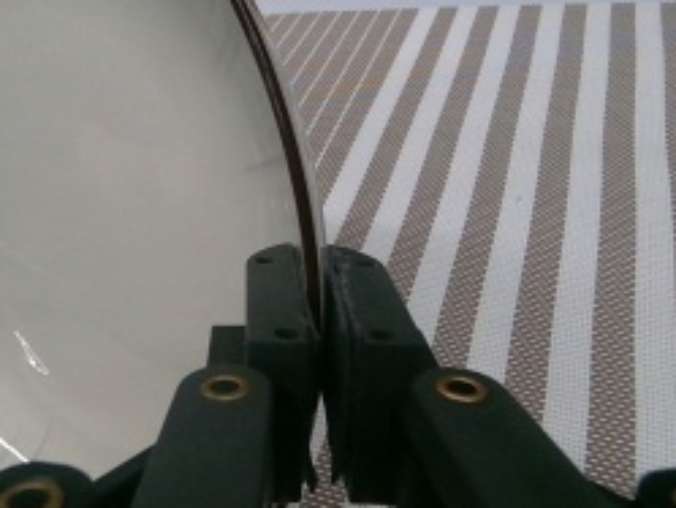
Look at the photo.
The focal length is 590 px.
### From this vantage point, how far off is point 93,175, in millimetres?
I'd estimate 150 millimetres.

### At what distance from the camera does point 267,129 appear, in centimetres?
That's 11.6 centimetres.

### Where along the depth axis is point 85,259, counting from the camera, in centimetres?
That's 15.6 centimetres.

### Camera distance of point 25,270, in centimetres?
Somewhere near 16.3 centimetres.

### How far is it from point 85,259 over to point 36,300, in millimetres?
Somewhere around 23 millimetres.

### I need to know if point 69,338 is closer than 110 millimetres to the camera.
nope

